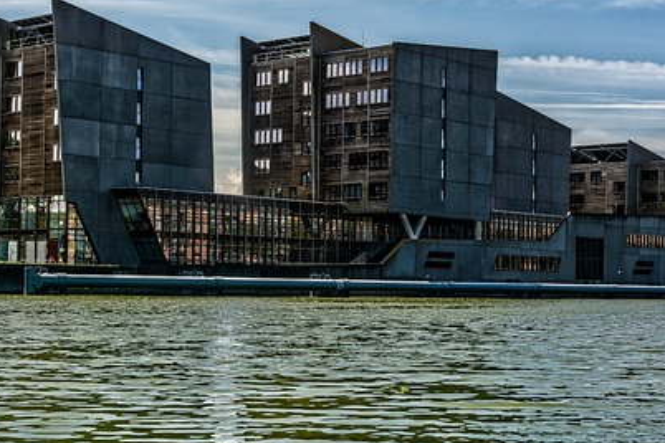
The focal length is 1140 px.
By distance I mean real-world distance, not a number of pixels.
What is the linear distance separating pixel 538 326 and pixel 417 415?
31278 millimetres

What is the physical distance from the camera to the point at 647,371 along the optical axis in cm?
2592

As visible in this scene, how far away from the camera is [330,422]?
16464mm

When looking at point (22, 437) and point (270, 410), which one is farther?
point (270, 410)

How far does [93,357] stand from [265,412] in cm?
1090

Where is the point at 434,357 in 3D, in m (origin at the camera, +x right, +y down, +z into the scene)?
(2.59, 3.48, 28.98)

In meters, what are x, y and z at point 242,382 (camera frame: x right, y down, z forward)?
(-1.72, 3.08, 21.66)

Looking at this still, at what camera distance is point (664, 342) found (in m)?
37.8

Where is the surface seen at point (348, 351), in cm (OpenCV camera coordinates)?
(43, 355, 3107)

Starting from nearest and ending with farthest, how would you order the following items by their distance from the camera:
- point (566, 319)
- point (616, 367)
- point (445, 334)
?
1. point (616, 367)
2. point (445, 334)
3. point (566, 319)

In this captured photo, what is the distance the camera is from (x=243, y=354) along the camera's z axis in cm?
2896

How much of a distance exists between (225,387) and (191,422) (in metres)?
4.63

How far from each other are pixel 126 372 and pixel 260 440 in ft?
31.5

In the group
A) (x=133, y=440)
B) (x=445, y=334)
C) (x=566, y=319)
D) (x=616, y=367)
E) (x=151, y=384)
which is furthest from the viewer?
(x=566, y=319)

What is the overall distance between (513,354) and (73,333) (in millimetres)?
14792

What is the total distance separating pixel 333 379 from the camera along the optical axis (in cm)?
2279

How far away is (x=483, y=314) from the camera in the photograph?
201ft

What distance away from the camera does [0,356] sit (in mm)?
26960

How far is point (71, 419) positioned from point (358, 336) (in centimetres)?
2270

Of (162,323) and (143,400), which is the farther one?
(162,323)

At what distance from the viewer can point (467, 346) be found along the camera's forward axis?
111 feet

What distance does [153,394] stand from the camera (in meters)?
19.5

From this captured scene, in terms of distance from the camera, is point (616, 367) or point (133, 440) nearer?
point (133, 440)
